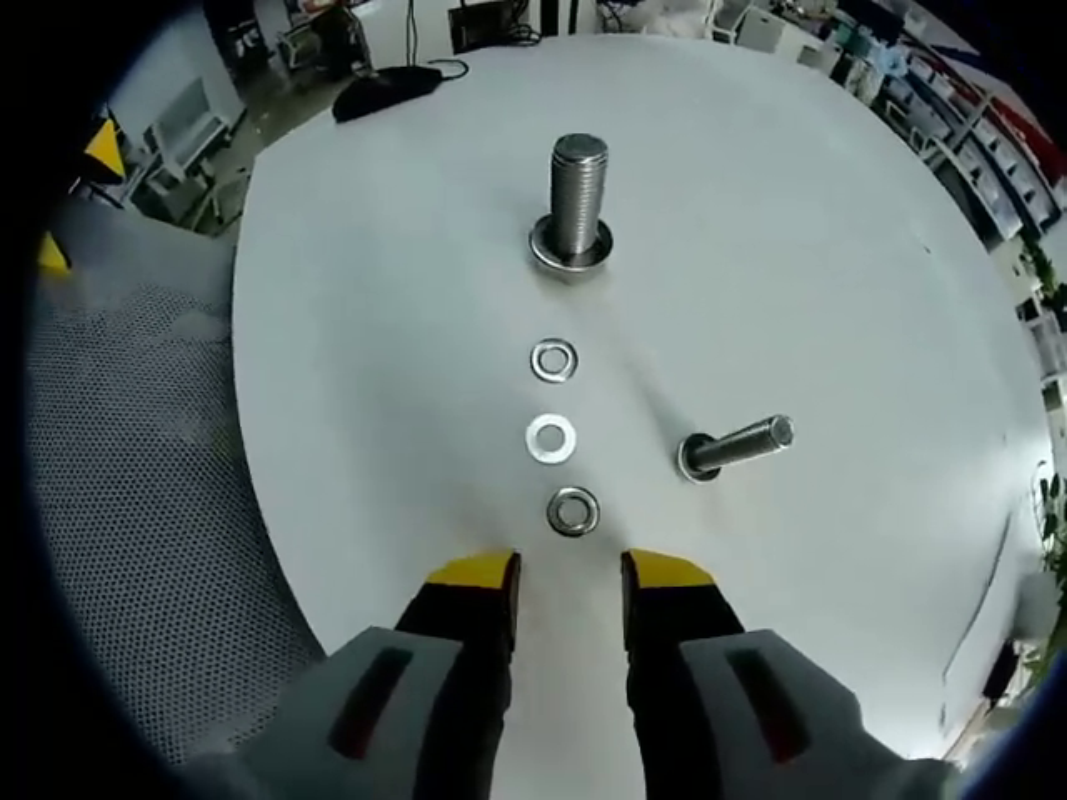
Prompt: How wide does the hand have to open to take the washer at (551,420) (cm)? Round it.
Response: 2cm

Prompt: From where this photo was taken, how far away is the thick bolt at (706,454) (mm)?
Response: 116mm

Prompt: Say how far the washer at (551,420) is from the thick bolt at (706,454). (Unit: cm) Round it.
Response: 6cm

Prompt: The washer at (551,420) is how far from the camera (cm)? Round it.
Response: 13cm

